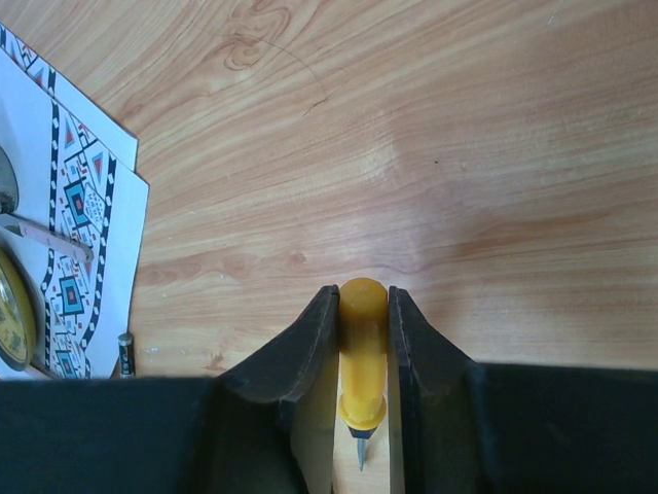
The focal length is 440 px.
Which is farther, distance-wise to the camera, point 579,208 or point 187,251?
point 187,251

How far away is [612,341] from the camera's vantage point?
0.438 ft

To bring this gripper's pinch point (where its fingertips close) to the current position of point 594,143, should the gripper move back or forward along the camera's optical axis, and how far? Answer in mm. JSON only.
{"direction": "back", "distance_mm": 26}

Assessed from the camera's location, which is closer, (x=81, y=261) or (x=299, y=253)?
(x=299, y=253)

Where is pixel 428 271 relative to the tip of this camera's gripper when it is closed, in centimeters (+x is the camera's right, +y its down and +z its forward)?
(3.4, -0.8, 2.0)

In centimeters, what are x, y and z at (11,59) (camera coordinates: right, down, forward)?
(-24.1, -14.3, 35.2)

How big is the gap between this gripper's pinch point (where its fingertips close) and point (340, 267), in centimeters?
4.9

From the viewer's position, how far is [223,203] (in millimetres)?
238

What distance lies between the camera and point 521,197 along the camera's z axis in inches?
5.54

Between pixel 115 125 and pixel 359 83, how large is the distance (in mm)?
185

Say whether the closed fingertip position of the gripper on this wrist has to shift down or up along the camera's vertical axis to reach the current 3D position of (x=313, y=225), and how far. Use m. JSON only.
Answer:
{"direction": "up", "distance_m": 0.027}

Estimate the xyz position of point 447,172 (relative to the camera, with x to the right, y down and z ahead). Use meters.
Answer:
(0.043, -0.027, 0.155)

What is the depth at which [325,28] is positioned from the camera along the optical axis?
172 millimetres

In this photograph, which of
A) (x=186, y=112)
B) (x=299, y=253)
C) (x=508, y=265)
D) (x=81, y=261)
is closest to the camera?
(x=508, y=265)

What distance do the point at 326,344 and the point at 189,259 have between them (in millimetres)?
191

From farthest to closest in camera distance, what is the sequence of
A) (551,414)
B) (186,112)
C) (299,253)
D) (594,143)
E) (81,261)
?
(81,261) → (186,112) → (299,253) → (594,143) → (551,414)

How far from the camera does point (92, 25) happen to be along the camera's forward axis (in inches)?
10.86

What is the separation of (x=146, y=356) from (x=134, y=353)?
18 mm

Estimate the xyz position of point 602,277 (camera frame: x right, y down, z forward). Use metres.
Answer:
(0.085, 0.009, 0.131)

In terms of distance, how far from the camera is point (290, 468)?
6.5cm

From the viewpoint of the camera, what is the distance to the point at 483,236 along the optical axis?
5.98 inches

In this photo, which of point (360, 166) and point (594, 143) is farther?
point (360, 166)

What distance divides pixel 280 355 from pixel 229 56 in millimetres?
168

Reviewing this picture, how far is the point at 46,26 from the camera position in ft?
1.02

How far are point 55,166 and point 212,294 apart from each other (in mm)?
192

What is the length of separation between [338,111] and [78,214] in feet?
0.85

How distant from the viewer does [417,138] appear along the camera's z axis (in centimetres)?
15.9
